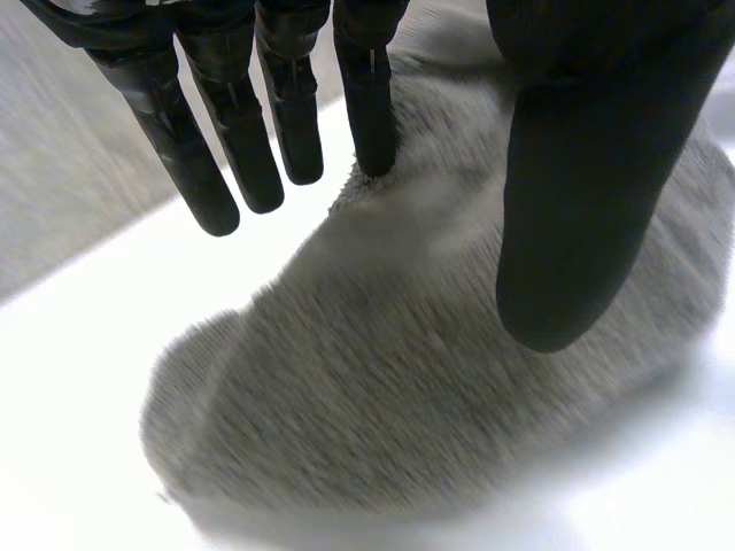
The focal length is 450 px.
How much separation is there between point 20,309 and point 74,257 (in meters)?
0.108

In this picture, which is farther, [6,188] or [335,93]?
[335,93]

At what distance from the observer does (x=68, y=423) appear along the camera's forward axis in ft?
1.199

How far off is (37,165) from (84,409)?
408 millimetres

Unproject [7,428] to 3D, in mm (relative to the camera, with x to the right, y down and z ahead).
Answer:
(-309, 128, 383)

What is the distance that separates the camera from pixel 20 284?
2.025 feet

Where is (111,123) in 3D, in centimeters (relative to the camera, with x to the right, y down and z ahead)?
(-37.4, -22.7, 65.1)

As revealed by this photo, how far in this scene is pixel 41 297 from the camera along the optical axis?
0.576 metres

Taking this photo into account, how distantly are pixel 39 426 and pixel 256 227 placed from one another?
28.8 centimetres

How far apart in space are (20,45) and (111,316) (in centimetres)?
38.8

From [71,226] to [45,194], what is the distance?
2.09 inches

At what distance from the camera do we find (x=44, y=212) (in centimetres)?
62.0

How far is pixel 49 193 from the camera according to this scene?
62.0 centimetres

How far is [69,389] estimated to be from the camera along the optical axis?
15.74 inches

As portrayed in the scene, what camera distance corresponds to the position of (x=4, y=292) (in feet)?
1.994

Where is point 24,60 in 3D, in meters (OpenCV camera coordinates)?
(-0.442, -0.282, 0.575)

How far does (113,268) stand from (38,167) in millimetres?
182

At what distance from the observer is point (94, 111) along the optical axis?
2.082 feet

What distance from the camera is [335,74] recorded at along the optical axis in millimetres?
877

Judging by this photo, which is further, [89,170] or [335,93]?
[335,93]
